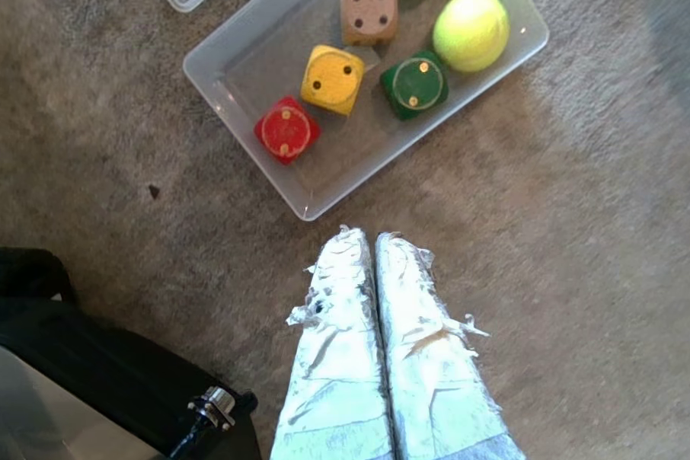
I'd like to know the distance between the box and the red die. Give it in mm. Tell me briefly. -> 76 millimetres or so.
